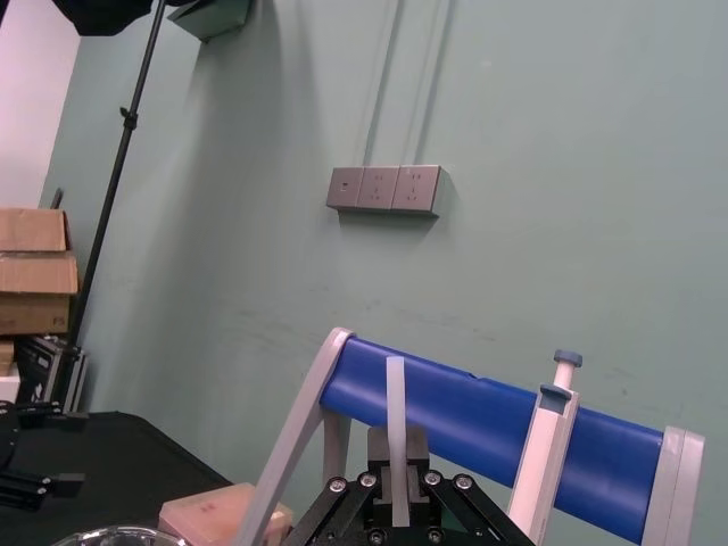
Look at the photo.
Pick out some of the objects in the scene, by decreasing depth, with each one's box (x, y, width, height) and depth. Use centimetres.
1. cardboard box: [0, 253, 78, 81], 155.4 cm
2. cardboard box: [0, 208, 68, 43], 155.3 cm
3. cardboard box: [0, 340, 14, 37], 149.7 cm
4. wall power socket: [326, 165, 123, 52], 84.0 cm
5. cardboard box: [158, 483, 134, 63], 45.0 cm
6. blue plastic bag roll: [321, 338, 341, 206], 32.9 cm

